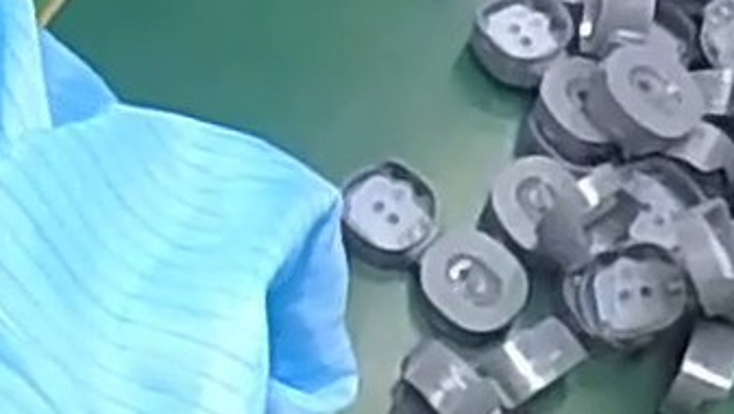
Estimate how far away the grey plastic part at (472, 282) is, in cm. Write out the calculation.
Edges: (416, 279), (529, 279)
True size ≈ 3.0 cm
Apparent size = 529 - 416 = 113 px
Focal length ≈ 1470 px
Depth = focal length × true size / apparent size = 1470 × 3.0 / 113 = 39.0 cm
